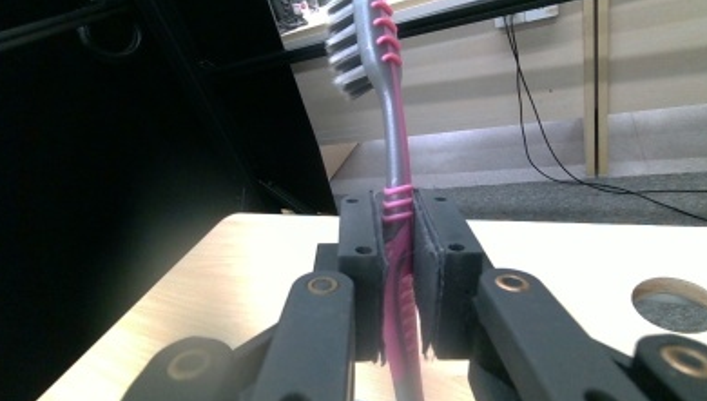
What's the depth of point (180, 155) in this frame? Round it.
About 1.38m.
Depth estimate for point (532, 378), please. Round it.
About 0.05m.
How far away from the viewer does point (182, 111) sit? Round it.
About 1.39m.
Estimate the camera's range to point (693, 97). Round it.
About 1.16m.
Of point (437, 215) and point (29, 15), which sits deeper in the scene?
Point (29, 15).
